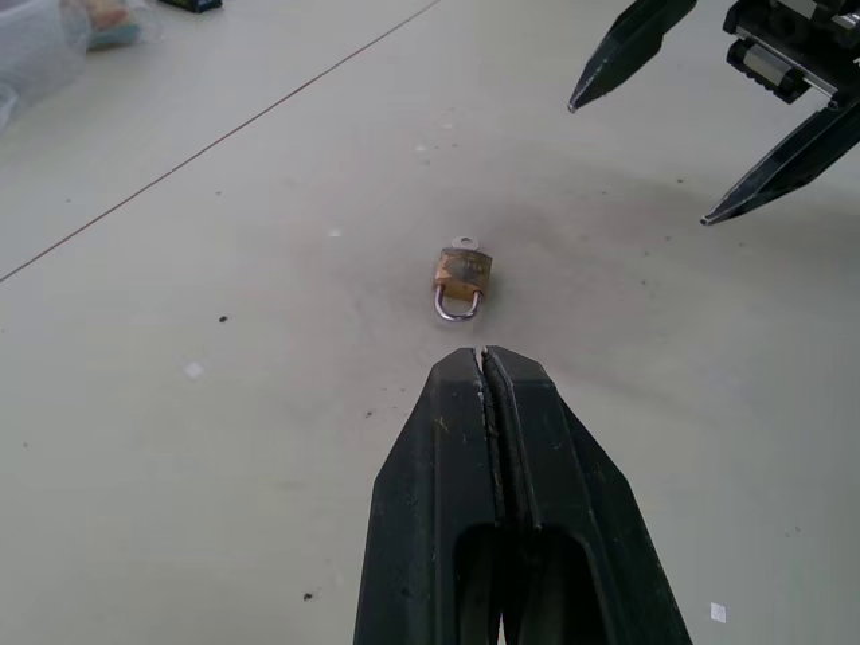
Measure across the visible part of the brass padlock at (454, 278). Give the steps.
Real span ≈ 2.3 cm
Endpoints: (436, 275), (488, 284)
Apparent span = √((488 - 436)² + (284 - 275)²) = 53 px
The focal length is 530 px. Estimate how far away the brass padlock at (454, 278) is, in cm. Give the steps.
Depth = focal length × real span / apparent span = 530 × 2.3 / 53 = 23.0 cm
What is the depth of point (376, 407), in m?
0.196
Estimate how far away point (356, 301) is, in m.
0.229
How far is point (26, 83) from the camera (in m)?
0.301
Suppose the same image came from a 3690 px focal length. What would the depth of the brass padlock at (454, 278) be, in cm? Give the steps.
Depth = focal length × real span / apparent span = 3690 × 2.3 / 53 = 160.1 cm
